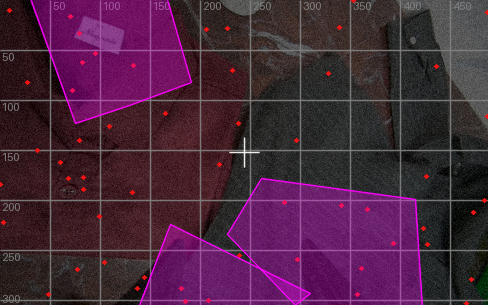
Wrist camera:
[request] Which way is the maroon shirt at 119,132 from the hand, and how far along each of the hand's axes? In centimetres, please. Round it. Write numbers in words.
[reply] Eleven centimetres to the left / three centimetres up / eight centimetres forward
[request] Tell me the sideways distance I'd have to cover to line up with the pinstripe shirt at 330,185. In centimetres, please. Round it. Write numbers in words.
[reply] Fourteen centimetres to the right
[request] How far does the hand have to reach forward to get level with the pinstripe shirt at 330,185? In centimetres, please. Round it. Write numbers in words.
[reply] Fifteen centimetres
